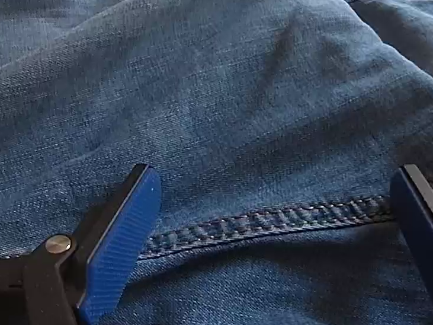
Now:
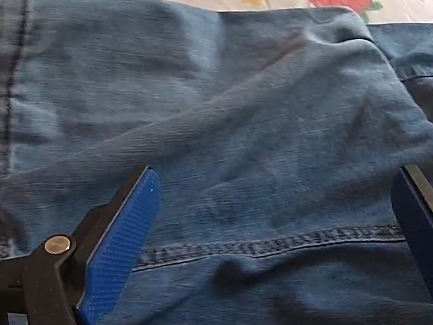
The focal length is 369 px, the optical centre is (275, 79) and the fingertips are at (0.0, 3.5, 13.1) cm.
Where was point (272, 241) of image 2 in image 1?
[163, 235]
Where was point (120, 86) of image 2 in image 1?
out of view
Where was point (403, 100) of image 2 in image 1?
[347, 18]
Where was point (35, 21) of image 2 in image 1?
out of view
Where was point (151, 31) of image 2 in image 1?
out of view
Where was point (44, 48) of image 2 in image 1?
out of view
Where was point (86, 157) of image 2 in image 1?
out of view
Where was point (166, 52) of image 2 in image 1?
out of view
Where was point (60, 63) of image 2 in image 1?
out of view
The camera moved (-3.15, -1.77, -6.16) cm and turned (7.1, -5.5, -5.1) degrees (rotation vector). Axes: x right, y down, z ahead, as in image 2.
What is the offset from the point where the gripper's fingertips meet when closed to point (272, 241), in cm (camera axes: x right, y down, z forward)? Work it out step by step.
In image 1: (163, 235)
Lens distortion: too large to triangulate
Estimated depth ≈ 15.4 cm
Right of the camera ≈ -0.1 cm
Down from the camera ≈ 7.3 cm
Offset = (right, down, depth) − fingertips = (-0.1, 7.3, 15.4) − (0.0, 3.5, 13.1) = (-0.1, 3.8, 2.3) cm
Between the fingers? no
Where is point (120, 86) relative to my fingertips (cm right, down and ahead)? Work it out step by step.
In image 1: out of view, so can't triangulate
Estimated depth ≈ 19.7 cm
Right of the camera ≈ -8.8 cm
Down from the camera ≈ 0.4 cm
Offset = (right, down, depth) − fingertips = (-8.8, 0.4, 19.7) − (0.0, 3.5, 13.1) = (-8.8, -3.1, 6.6) cm
Between the fingers? no
